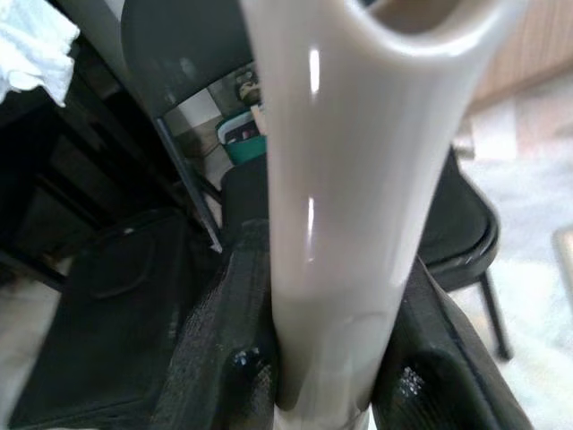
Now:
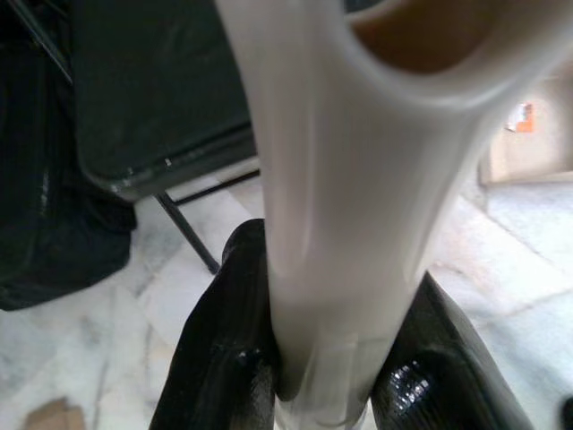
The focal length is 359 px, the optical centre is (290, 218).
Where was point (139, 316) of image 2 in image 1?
out of view
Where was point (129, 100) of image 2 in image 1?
hidden
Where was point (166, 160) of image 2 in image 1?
hidden
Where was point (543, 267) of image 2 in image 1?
out of view
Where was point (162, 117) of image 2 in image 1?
hidden
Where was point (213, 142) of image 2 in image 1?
hidden
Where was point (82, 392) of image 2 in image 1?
out of view
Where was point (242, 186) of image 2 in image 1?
hidden
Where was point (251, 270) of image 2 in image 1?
on the gripper
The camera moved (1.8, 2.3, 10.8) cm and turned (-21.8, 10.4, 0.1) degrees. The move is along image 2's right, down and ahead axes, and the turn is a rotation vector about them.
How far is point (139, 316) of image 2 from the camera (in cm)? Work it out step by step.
Match in image 1: out of view, so can't triangulate
Depth: about 78.6 cm
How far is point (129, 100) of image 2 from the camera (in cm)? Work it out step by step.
Match in image 1: hidden, so can't triangulate
Depth: about 41.0 cm
